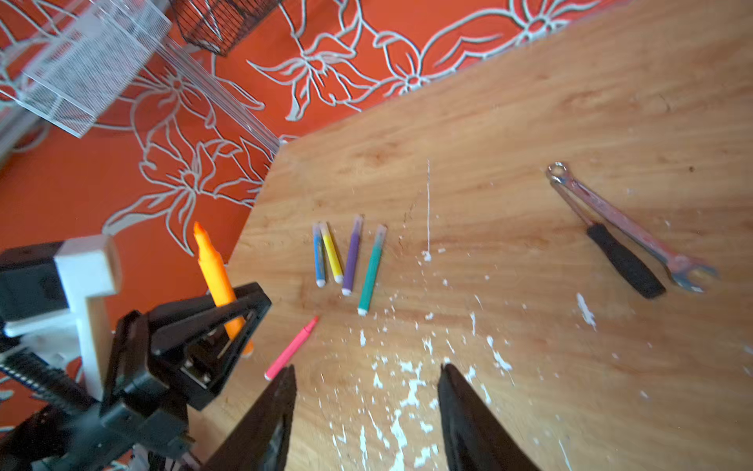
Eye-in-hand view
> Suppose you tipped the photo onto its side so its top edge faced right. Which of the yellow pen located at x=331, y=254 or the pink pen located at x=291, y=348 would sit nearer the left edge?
the pink pen
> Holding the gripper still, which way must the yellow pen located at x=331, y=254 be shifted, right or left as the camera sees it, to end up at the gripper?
right
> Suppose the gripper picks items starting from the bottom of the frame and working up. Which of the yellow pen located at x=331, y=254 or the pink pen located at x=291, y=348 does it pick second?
the yellow pen
